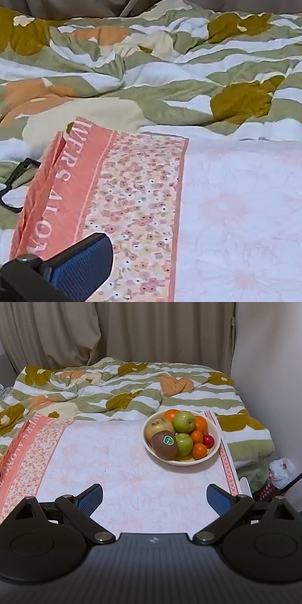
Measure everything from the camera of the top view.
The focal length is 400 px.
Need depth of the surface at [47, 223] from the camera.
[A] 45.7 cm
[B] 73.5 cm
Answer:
A
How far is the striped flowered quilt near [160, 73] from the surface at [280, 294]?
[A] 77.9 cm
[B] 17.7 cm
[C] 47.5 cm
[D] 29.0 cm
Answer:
A
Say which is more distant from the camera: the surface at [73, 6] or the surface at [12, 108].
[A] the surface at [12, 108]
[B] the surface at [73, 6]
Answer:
B
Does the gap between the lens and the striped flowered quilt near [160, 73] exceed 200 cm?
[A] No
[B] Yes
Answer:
A
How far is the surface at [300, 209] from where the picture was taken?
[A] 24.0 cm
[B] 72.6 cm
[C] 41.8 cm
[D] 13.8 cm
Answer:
C
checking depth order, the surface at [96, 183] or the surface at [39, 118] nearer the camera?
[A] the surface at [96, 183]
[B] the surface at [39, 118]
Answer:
A
